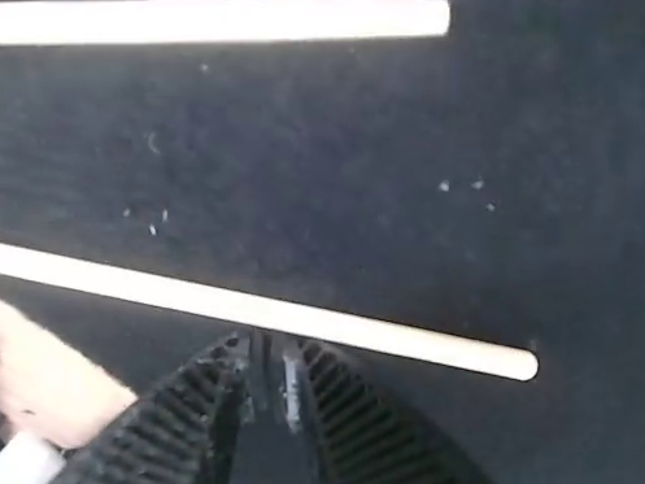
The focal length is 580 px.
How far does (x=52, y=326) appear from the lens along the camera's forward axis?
13.1 centimetres

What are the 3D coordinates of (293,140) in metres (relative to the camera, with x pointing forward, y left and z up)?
(0.107, 0.005, 0.018)

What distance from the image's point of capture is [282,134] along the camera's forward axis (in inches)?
4.21

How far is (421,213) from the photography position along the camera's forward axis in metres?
0.111

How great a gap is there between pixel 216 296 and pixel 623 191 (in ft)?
0.267

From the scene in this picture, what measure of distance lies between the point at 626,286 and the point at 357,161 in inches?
2.29

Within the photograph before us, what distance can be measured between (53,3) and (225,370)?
71 mm

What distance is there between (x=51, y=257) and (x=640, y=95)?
115mm

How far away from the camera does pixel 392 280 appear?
0.388 feet

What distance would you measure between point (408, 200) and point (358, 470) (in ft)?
0.161

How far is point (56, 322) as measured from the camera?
13.1cm

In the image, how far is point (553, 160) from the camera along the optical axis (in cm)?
10.5

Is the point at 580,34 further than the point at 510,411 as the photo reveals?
No

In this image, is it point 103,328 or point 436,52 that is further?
point 103,328

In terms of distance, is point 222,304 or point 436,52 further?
point 222,304

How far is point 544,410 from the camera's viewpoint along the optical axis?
12.9 cm

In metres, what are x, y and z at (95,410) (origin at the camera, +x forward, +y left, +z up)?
(0.142, 0.055, -0.041)

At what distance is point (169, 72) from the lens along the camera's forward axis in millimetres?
104

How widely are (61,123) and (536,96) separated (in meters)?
0.085

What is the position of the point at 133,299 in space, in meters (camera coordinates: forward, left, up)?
(0.125, 0.041, -0.012)

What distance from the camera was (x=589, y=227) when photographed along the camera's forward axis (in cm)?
11.0
